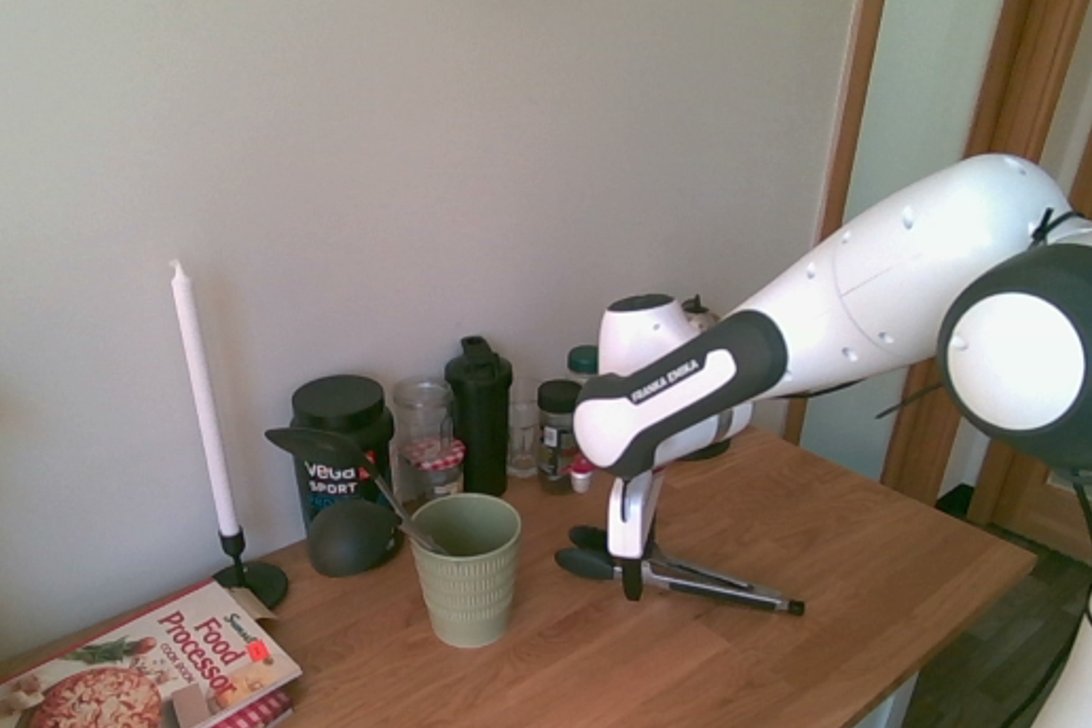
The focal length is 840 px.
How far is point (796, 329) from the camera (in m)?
0.588
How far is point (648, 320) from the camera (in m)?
0.813
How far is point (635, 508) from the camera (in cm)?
85.8
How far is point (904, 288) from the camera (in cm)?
51.4
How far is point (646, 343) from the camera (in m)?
0.822
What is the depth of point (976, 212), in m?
0.473
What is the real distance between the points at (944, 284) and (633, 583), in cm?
53.5
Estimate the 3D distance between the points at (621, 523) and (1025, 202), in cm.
48.1
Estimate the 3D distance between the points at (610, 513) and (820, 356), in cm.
32.8
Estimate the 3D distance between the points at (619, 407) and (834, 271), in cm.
21.9
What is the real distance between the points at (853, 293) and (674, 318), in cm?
27.7
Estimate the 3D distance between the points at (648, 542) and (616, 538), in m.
0.173
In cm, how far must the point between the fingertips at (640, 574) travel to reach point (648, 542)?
4.5
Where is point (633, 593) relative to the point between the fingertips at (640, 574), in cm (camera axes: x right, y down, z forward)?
-1.5, 1.6, -4.4
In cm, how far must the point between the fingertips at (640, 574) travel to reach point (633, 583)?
5.9
